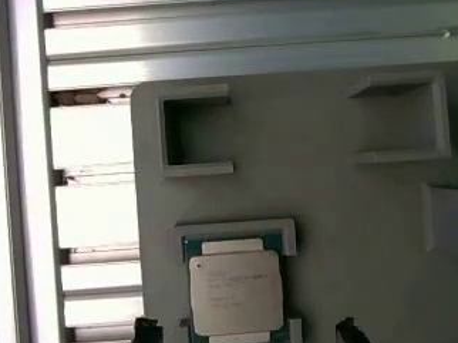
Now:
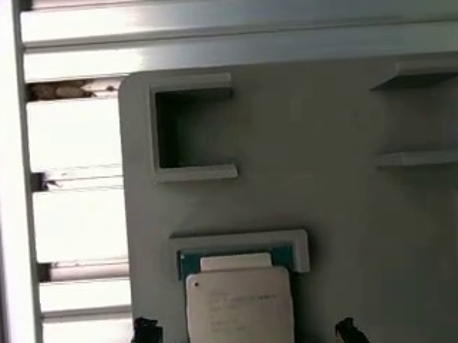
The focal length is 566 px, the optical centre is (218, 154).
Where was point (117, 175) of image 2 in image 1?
[129, 172]
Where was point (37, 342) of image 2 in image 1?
[59, 317]
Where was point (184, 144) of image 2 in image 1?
[187, 144]
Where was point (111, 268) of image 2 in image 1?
[124, 253]
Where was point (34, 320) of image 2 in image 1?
[57, 299]
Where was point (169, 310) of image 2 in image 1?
[175, 290]
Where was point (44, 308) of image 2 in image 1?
[66, 287]
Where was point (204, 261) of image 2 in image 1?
[205, 245]
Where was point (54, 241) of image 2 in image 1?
[74, 229]
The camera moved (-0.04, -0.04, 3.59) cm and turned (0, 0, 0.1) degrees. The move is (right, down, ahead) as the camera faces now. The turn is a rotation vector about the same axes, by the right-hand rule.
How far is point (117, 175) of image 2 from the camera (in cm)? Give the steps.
In image 1: (129, 172)
Lens distortion: small
Corrected for the turn = (129, 172) rotated by (0, 0, -0.1) degrees = (129, 172)
Parallax in x = 129 - 117 = 12 px
Pixels from centre = 129 - 218 = -89 px
Depth = (focal length * move right - pixels from centre * move ahead) / parallax = (566 * (-0.04) - (-89) * 3.59) / 12 = (-22.64 - (-319.51)) / 12 = 296.87 / 12 = 24.7 cm
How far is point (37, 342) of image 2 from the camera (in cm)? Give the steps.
In image 1: (59, 317)
Lens distortion: small
Corrected for the turn = (59, 317) rotated by (0, 0, -0.1) degrees = (59, 317)
Parallax in y = 317 - 342 = -25 px
Pixels from centre = 317 - 154 = 163 px
Depth = (focal length * move down - pixels from centre * move ahead) / parallax = (566 * (-0.04) - 163 * 3.59) / (-25) = (-22.64 - 585.17) / (-25) = -607.81 / (-25) = 24.3 cm
